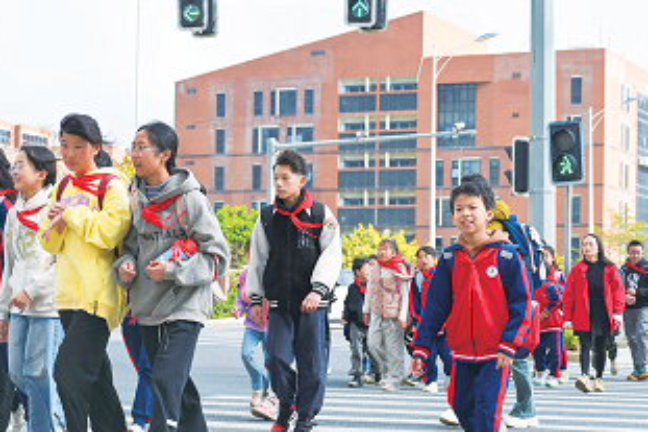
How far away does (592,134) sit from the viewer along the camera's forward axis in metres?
78.6

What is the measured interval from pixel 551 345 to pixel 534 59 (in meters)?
3.49

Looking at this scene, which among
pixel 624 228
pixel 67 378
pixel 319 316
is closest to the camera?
pixel 67 378

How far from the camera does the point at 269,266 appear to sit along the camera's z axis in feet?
27.9

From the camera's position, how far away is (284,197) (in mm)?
8312

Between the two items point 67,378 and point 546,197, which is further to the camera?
point 546,197

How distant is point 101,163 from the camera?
8052mm

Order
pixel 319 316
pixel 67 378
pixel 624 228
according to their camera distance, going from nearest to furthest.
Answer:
pixel 67 378, pixel 319 316, pixel 624 228

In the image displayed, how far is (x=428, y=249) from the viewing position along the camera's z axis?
48.7ft

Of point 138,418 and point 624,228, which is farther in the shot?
point 624,228

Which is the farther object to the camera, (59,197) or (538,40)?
(538,40)

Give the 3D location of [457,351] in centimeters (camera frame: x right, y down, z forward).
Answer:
(78, 79, 693)

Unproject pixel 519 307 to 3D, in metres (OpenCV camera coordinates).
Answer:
(1.13, 0.53, 6.85)

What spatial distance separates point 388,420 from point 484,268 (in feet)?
12.4

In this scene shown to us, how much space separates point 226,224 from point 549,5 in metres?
58.0

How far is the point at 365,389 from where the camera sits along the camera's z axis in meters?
14.3

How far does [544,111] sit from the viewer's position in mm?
14403

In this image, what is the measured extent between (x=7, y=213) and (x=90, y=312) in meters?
1.46

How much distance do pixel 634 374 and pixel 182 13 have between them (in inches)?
311

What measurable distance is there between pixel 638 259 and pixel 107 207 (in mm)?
10756

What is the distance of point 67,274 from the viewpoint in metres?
6.73

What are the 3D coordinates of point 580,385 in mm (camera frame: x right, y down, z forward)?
(2998, 1974, 13841)

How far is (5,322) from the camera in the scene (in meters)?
7.43
